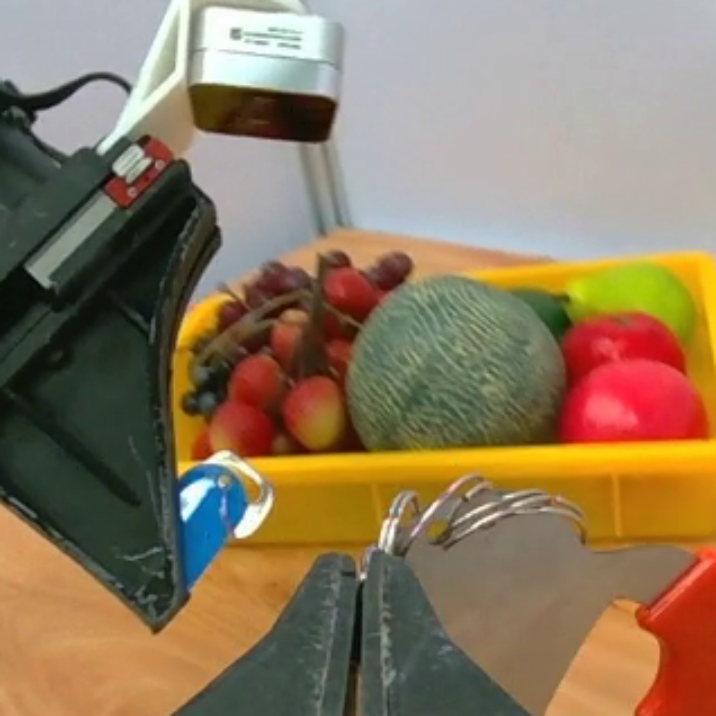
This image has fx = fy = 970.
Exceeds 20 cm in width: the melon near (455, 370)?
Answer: No
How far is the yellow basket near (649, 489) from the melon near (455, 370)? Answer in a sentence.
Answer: A string stretched from the yellow basket near (649, 489) to the melon near (455, 370) would measure 11.2 cm.
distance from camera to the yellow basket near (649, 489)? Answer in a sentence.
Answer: The estimated depth of the yellow basket near (649, 489) from the camera is 47.3 cm.
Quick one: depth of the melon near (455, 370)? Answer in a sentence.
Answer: The camera is separated from the melon near (455, 370) by 48.7 cm.
